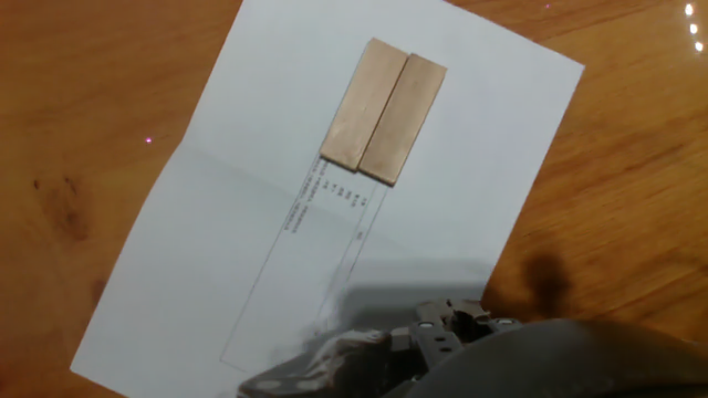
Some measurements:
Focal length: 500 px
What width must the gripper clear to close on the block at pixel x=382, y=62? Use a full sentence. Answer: The real width of the block at pixel x=382, y=62 is roughly 0.025 m.
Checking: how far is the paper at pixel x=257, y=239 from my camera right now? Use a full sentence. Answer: In camera coordinates, the paper at pixel x=257, y=239 has a depth of 0.313 m.
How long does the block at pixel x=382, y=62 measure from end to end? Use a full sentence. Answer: End to end, the block at pixel x=382, y=62 spans about 0.076 m.
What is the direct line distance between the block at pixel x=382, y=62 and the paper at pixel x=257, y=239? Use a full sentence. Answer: Measured in 3D, the distance from the block at pixel x=382, y=62 to the paper at pixel x=257, y=239 is 0.133 m.
